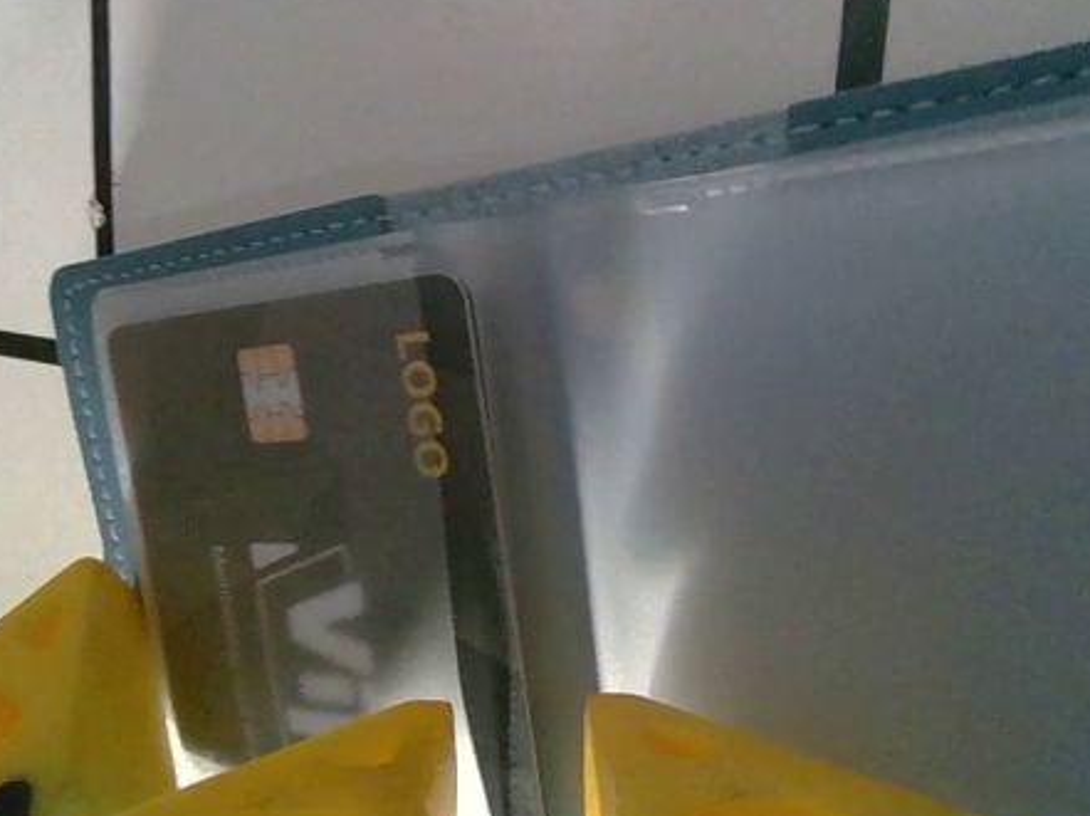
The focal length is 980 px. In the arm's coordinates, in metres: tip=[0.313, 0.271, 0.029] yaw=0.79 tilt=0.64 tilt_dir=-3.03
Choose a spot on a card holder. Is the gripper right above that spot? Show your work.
Card holder: at (942, 527)
Where the gripper would land: (575, 702)
Gap right in the image ~ 0.035 m
Gap up in the image ~ 0.022 m
Image right, in the arm's axes = (cos(yaw), sin(yaw)) = (cos(0.79), sin(0.79)) = (0.704, 0.710)
Image up, in the arm's axes = (-sin(yaw), cos(yaw)) = (-0.710, 0.704)
Move = gap right * image right + gap up * image up = 0.035 * (0.704, 0.710) + 0.022 * (-0.710, 0.704) = (0.009, 0.040) m
New position = tip + move = (0.313, 0.271) + (0.009, 0.040) = (0.322, 0.311) m
Length of the move = sqrt(0.009**2 + 0.040**2) = 0.041 m
Lined up (within 0.02 m)? 0.041 >= 0.02, so no
